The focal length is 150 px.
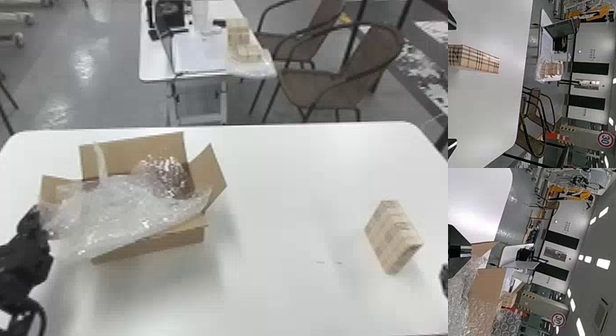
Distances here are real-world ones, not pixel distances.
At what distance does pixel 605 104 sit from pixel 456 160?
35.740 ft

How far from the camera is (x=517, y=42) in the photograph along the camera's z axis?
0.623m

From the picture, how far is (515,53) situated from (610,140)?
4.744 meters

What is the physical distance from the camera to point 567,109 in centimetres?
1089.2

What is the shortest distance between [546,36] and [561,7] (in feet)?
13.907

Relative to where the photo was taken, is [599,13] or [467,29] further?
[599,13]

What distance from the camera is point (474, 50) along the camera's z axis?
23.2 centimetres

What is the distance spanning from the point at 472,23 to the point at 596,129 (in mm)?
11179

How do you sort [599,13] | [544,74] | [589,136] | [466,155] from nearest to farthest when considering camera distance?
[466,155]
[544,74]
[599,13]
[589,136]

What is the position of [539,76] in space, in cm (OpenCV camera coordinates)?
(6.6, -6.7, 127.6)

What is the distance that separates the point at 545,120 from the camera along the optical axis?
182.4 centimetres

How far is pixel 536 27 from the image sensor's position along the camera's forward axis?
123.7 cm

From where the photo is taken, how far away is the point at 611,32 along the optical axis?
987.0cm

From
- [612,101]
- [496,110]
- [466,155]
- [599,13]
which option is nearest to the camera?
[466,155]

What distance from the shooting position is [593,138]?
7484 millimetres

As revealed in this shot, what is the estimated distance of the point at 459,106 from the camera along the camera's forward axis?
0.360 m

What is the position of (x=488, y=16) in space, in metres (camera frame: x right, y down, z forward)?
(-0.126, -0.194, 0.431)

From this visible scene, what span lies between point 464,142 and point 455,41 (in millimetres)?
250

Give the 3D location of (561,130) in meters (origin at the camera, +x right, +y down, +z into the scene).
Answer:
(1.576, 2.480, 8.117)

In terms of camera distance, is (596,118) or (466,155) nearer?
(466,155)

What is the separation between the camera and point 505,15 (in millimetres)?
516

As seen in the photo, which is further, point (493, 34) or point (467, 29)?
point (493, 34)

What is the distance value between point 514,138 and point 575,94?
10.571 meters
